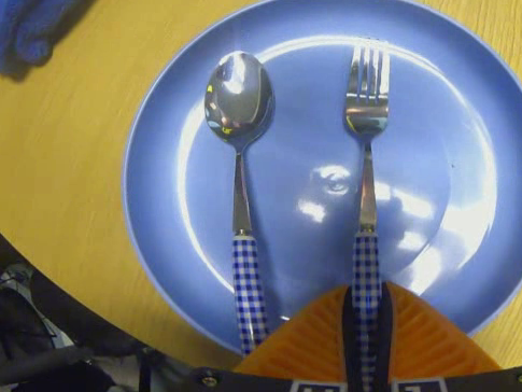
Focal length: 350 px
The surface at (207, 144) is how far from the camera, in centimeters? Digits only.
17.9
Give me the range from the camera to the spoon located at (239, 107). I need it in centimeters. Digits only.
16.7
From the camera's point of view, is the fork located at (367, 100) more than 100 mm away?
Yep.
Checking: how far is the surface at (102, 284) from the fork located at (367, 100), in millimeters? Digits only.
200
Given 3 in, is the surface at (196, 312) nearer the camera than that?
Nope.
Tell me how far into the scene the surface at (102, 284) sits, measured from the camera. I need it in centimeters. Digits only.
20.3
